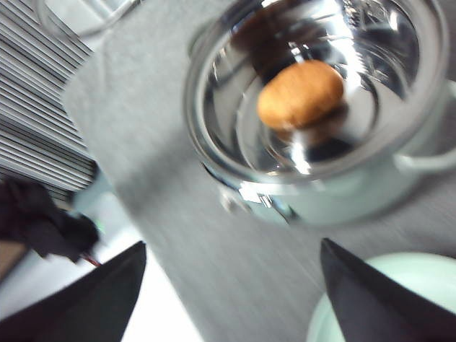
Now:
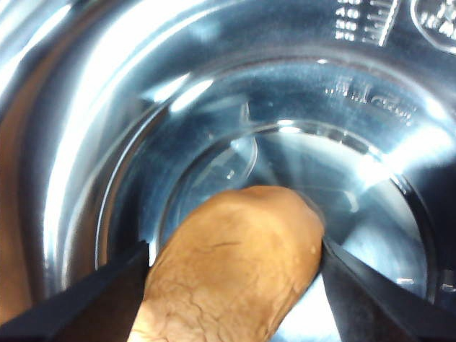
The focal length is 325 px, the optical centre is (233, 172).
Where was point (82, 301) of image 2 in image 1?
on the gripper
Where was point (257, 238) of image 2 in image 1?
[311, 76]
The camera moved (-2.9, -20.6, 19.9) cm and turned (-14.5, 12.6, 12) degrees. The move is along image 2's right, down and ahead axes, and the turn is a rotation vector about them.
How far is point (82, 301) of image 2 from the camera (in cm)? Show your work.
Match in image 1: it moves with the camera, so can't triangulate
Depth ≈ 8.1 cm
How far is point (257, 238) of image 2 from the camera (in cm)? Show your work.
Match in image 1: (311, 76)
Lens distortion: small
Without the rotation = (311, 76) rotated by (14.5, -12.6, -12) degrees = (210, -28)
Disparity in y = -28 - 238 = -266 px
Pixels from centre = -28 - 172 = -200 px
Depth = (focal length × move down - pixels from centre × move ahead) / disparity = (325 × (-20.6) - (-200) × 19.9) / (-266) = (-6695 - (-3980)) / (-266) = -2715 / (-266) = 10.2 cm
